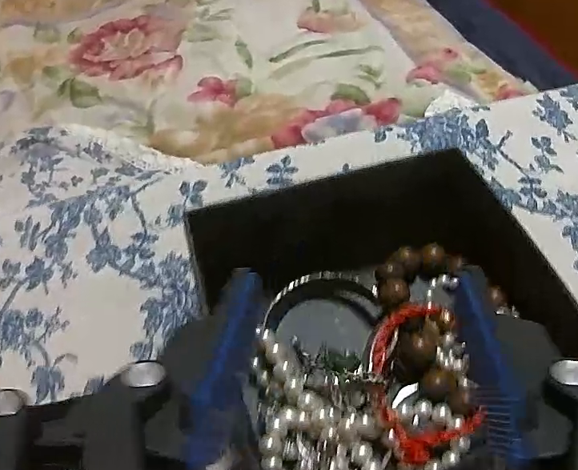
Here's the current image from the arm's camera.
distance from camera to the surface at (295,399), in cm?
17.9

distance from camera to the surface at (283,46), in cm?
92.9

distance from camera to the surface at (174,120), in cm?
75.5

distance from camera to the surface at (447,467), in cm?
12.9

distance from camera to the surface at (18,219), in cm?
27.1

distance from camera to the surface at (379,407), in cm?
17.5

